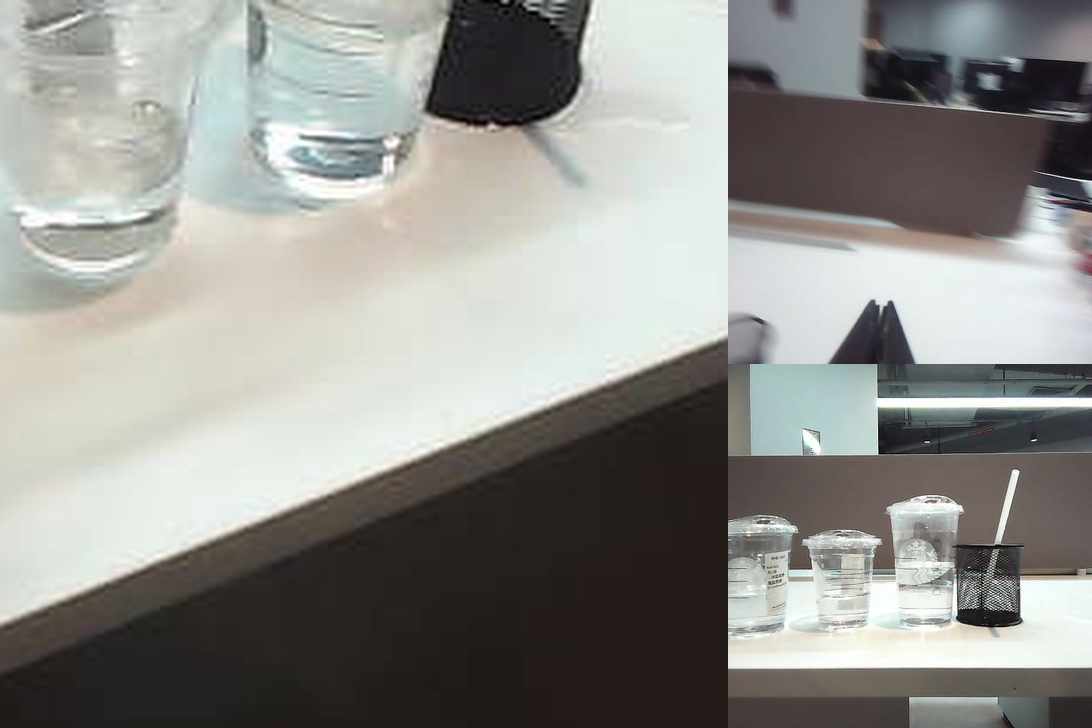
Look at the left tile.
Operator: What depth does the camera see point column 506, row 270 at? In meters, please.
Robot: Estimated at 0.577m.
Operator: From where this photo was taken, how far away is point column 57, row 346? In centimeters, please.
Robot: 52.9cm.
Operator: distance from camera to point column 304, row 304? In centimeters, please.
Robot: Close to 55.5cm.
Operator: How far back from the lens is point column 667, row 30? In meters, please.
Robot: About 0.688m.
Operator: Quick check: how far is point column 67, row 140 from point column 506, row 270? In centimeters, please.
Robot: About 17.0cm, straight-line.
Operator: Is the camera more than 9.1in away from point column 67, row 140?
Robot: yes
